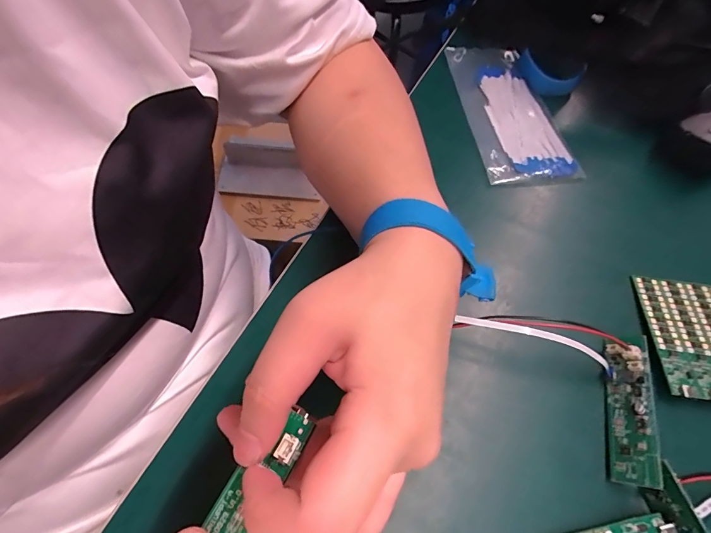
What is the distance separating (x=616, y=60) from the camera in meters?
0.313

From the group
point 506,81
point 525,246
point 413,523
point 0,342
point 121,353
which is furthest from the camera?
point 506,81

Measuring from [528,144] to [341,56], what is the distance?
6.70 inches

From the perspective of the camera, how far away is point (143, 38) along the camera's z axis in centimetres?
16.2

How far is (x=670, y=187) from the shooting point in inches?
12.06

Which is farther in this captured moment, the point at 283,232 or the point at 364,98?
the point at 283,232

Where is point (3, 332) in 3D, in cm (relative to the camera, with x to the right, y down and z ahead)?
(-13.8, 2.6, 15.2)

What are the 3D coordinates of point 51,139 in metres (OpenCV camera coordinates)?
(-0.115, -0.048, 0.146)

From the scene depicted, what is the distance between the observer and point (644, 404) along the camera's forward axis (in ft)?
0.688

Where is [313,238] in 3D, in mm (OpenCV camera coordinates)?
(-29, -20, 268)

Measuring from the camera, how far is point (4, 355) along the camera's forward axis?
15.0 centimetres

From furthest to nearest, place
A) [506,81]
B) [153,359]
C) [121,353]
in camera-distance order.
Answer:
1. [506,81]
2. [153,359]
3. [121,353]

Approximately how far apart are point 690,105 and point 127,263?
1.295ft

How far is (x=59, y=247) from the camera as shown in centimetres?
15.7

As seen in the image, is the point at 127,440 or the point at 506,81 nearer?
the point at 127,440

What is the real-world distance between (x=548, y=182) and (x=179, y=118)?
0.262 m

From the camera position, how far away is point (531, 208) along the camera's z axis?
29.6 cm

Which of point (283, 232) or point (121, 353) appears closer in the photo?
point (121, 353)

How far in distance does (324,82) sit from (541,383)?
0.231 metres

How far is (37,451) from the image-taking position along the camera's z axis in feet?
0.681

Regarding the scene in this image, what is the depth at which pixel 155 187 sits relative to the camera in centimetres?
17.6

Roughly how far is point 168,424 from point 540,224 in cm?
31.4

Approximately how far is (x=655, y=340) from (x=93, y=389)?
1.107 feet
